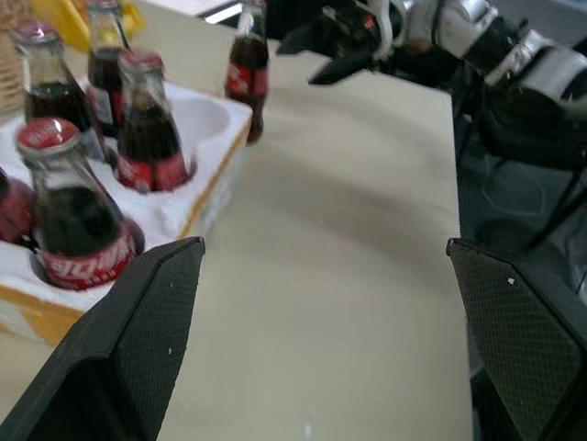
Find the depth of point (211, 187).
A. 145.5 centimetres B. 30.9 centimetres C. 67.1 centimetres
B
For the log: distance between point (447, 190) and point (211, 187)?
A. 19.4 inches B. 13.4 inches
B
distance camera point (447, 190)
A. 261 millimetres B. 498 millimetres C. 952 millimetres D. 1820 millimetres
B
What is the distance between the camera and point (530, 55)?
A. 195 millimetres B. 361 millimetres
B
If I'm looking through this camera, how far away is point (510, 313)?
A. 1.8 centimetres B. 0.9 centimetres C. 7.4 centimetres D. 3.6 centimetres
C
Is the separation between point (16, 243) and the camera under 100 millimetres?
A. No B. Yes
A
